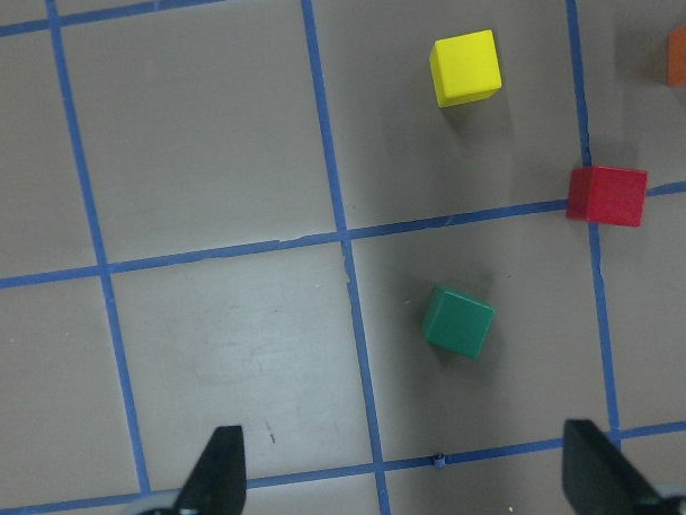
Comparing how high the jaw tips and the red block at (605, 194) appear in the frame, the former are lower.
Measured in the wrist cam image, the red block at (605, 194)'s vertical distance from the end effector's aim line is 6.9 cm up.
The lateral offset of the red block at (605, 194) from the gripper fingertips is 19.9 cm right.
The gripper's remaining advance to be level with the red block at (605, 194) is 30.4 cm.
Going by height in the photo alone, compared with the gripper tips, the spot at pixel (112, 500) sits lower.
